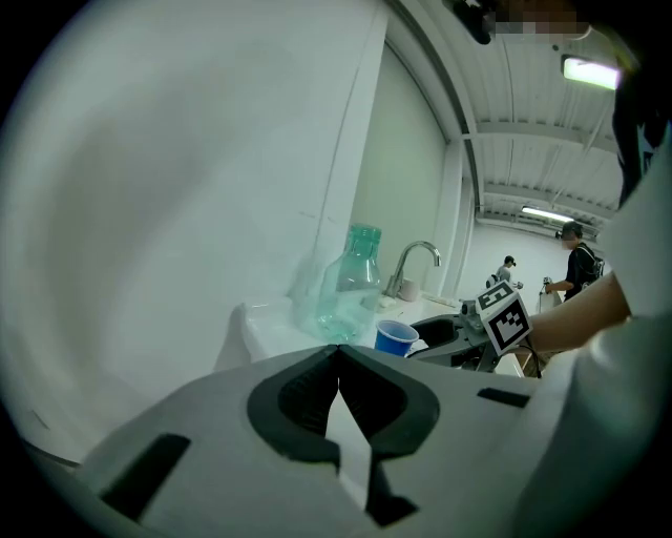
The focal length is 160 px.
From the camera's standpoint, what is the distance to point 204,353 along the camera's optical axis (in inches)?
9.73

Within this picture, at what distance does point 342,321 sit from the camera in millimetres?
309

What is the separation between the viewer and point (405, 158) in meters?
0.868

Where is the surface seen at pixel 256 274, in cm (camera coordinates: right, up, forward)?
(-16.2, -1.4, 29.9)

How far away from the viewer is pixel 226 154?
0.677 feet

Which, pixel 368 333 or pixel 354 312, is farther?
pixel 368 333

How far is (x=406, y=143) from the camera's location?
84.8cm

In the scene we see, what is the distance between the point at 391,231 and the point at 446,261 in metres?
1.203

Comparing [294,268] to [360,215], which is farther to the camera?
[360,215]

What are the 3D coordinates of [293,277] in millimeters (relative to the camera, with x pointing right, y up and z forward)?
(-101, -24, 358)

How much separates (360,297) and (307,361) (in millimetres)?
232

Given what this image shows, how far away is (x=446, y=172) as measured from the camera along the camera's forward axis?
156.5 centimetres

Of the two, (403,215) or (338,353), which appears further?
(403,215)

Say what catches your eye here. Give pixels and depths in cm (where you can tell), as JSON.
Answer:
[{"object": "clear green bottle", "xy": [355, 278]}, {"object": "small blue cup", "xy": [395, 339], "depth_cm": 22.2}]

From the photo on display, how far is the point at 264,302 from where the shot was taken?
30.5 cm

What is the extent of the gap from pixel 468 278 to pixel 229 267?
459.6cm

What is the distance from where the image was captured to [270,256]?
31.1cm

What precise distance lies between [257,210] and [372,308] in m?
0.307
